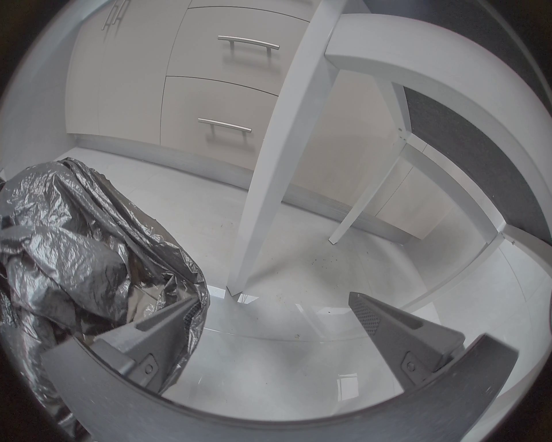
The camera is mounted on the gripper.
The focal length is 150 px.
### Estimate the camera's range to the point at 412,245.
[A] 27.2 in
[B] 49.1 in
A

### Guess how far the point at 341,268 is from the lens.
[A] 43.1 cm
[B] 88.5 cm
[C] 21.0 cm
A

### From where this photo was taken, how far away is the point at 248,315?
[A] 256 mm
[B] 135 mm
A

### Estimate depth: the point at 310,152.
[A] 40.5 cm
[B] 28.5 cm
A

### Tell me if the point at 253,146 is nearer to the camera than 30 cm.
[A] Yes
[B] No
B

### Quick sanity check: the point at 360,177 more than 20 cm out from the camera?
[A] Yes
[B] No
A

